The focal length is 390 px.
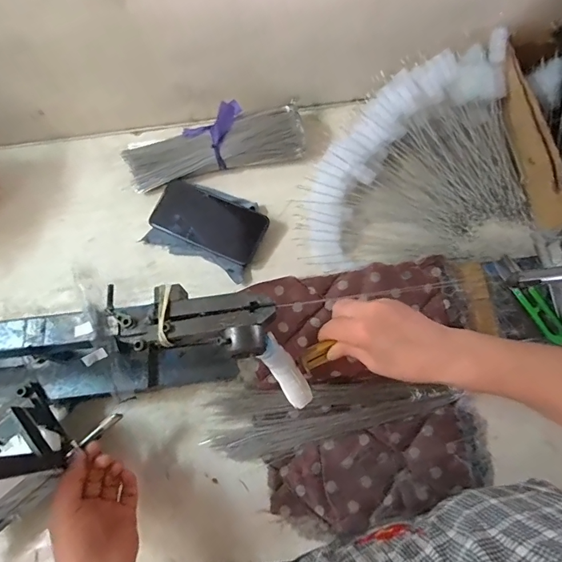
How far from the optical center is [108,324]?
14.36 inches

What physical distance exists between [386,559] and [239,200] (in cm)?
44.6

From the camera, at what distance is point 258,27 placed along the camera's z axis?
1.727 ft

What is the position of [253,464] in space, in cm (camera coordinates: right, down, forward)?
(-3.1, 21.3, 45.7)

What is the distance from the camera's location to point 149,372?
17.93 inches

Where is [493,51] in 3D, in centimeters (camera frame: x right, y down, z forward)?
(28.4, -30.7, 52.5)

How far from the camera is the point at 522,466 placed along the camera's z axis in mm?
442

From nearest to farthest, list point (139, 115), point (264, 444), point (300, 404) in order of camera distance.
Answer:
point (300, 404) < point (264, 444) < point (139, 115)

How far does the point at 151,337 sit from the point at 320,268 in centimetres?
25.3

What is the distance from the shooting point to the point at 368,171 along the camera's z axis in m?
0.538

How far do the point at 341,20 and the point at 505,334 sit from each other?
1.527 ft

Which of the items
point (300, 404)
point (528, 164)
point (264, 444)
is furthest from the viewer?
point (528, 164)

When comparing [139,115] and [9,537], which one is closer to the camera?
[9,537]

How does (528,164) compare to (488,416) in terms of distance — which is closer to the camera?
(488,416)

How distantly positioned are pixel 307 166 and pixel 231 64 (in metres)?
0.182

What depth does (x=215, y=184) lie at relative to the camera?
0.598 metres

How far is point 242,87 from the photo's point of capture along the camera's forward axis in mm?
586

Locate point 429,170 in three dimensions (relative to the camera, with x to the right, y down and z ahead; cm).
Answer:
(20.8, -15.5, 55.2)

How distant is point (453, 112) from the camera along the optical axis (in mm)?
544

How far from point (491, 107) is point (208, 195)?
409mm

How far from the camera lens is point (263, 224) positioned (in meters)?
0.553

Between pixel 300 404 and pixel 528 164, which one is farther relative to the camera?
pixel 528 164

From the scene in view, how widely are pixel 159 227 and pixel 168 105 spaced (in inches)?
7.37
